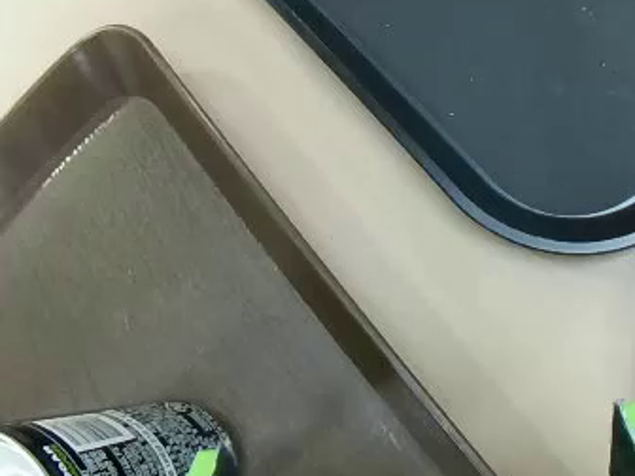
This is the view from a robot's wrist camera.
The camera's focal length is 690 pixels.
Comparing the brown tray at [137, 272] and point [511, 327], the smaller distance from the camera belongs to point [511, 327].
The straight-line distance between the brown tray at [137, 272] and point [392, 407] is 5 inches.
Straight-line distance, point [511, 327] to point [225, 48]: 6 inches.
